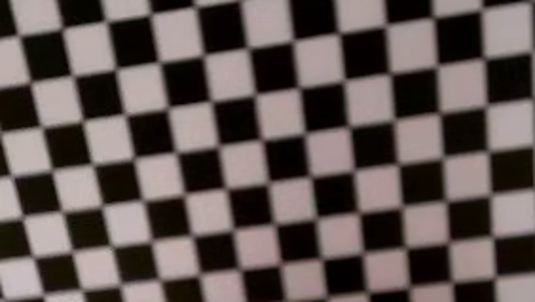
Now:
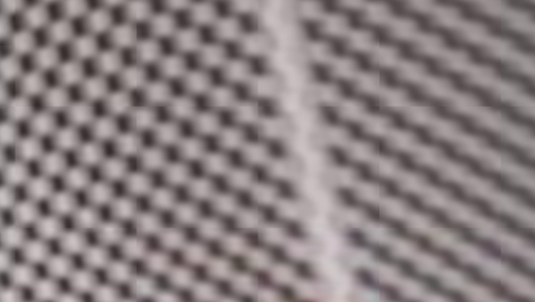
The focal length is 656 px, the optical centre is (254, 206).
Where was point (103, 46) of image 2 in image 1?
[191, 86]
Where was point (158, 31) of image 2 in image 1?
[315, 68]
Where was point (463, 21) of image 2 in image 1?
out of view
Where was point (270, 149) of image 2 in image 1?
out of view
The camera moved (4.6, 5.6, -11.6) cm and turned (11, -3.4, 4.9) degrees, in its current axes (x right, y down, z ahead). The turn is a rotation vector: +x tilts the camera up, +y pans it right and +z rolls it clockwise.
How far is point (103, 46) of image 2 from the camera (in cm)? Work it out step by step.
Match in image 1: (191, 86)
Lens distortion: small
Without the rotation = (191, 86) rotated by (-11, 3.4, -4.9) degrees = (226, 217)
Parallax in y = 217 - 46 = 171 px
Pixels from centre = 217 - 206 = 11 px
Depth = (focal length * move down - pixels from centre * move ahead) / parallax = (656 * 5.6 - 11 * (-11.6)) / 171 = (3673.6 - (-127.6)) / 171 = 3801.2 / 171 = 22.2 cm
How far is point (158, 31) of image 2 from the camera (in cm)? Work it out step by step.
Match in image 1: (315, 68)
Lens distortion: small
Without the rotation = (315, 68) rotated by (-11, 3.4, -4.9) degrees = (346, 189)
Parallax in x = 346 - 158 = 188 px
Pixels from centre = 346 - 254 = 92 px
Depth = (focal length * move right - pixels from centre * move ahead) / parallax = (656 * 4.6 - 92 * (-11.6)) / 188 = (3017.6 - (-1067.2)) / 188 = 4084.8 / 188 = 21.7 cm
